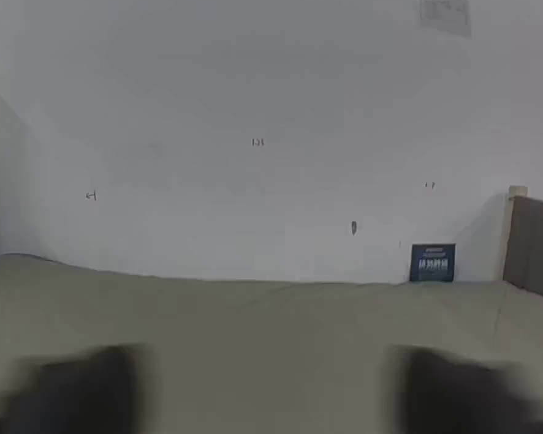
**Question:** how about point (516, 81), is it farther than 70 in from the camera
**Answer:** no

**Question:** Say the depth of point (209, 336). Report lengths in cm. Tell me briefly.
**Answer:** Point (209, 336) has a depth from the camera of 79 cm.

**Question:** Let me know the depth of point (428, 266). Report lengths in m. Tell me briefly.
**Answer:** From the lens, point (428, 266) is about 1.20 m away.

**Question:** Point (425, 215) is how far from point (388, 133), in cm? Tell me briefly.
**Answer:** Measured point to point, point (388, 133) and point (425, 215) are 32 cm apart.

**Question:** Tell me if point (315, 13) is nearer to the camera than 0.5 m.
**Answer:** no

